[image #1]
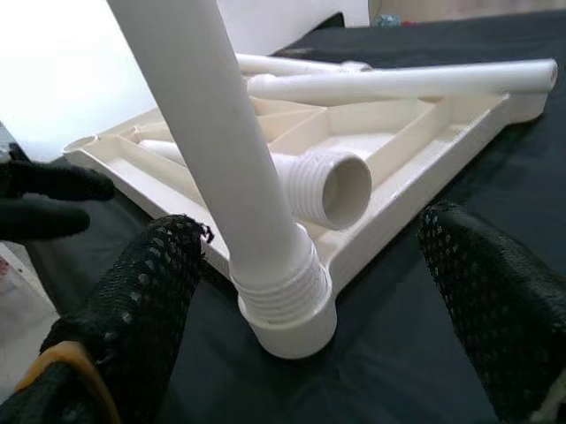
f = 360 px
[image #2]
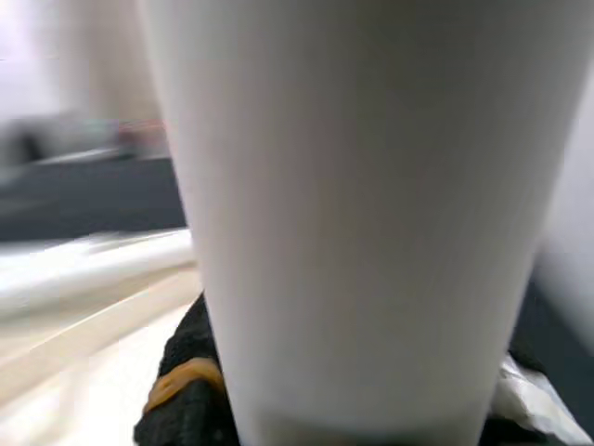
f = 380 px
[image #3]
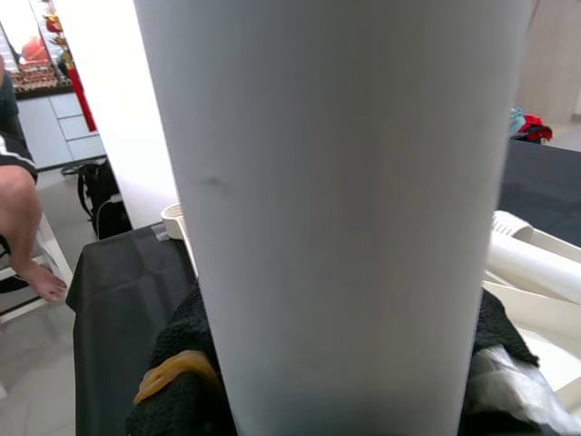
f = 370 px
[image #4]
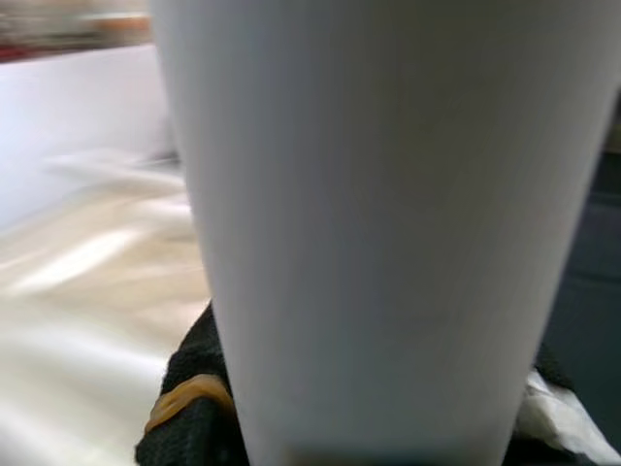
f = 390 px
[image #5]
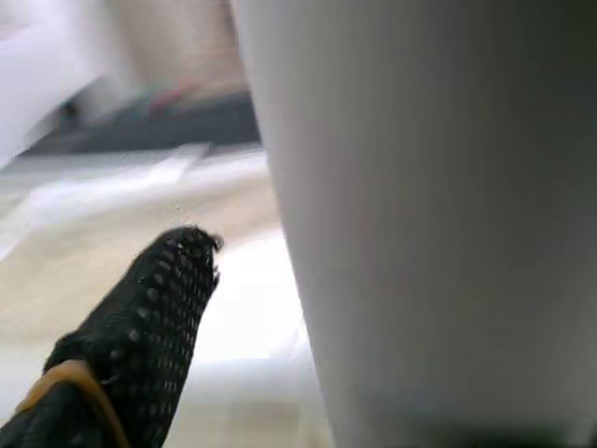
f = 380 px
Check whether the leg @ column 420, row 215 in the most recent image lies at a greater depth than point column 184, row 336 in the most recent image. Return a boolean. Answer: false
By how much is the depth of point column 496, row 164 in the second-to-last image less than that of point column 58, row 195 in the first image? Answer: 23 centimeters
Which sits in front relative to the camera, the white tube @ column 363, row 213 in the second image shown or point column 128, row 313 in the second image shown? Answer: the white tube @ column 363, row 213 in the second image shown
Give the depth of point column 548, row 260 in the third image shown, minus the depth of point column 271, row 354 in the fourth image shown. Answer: 25 centimeters
